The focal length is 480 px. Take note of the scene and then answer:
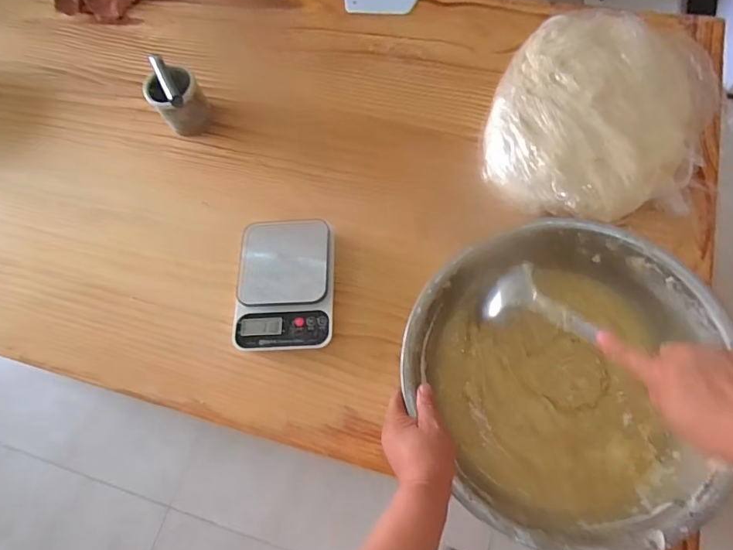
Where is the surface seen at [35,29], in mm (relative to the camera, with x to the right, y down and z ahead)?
(-562, -417, 835)

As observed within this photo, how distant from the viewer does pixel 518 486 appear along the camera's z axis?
49.9 cm

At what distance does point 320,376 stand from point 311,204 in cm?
24.8

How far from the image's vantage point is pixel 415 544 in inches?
14.52

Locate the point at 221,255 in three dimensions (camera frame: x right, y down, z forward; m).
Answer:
(-0.198, -0.026, 0.661)

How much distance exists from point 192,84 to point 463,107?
395 mm

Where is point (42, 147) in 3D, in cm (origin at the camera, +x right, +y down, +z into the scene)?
(-49.0, -19.3, 74.3)

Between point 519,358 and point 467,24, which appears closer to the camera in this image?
point 519,358

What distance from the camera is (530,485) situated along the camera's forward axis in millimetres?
498

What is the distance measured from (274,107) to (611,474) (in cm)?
66.9

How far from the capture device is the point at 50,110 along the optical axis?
770mm

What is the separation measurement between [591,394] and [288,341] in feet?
1.183

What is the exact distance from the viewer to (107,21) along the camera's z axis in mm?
839

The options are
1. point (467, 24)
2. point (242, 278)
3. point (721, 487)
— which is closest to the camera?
point (721, 487)

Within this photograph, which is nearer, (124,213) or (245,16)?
(124,213)

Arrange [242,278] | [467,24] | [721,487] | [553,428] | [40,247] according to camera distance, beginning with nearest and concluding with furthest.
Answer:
[721,487] → [553,428] → [242,278] → [40,247] → [467,24]

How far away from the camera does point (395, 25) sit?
78.8cm

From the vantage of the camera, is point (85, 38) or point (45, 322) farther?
point (85, 38)

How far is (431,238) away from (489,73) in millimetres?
289

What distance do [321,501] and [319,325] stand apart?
0.862 m

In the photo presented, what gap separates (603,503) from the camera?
48.1 cm

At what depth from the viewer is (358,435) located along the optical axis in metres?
0.553

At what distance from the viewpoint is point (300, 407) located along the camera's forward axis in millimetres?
572
